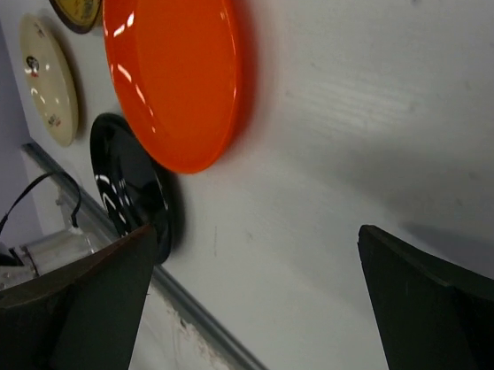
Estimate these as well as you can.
Prompt: Tell me if the fingertips are on the left or right side of the round orange plate located at x=173, y=54 as seen in the image.
Response: right

Prompt: Does the cream plate located at x=48, y=75 have to be pushed rightward to align with the gripper, assuming the gripper remains in place? Reply YES or NO.
Response: YES

Prompt: Relative to where the round orange plate located at x=173, y=54 is, is the cream plate located at x=48, y=75 closer to the lens or farther from it?
Response: farther

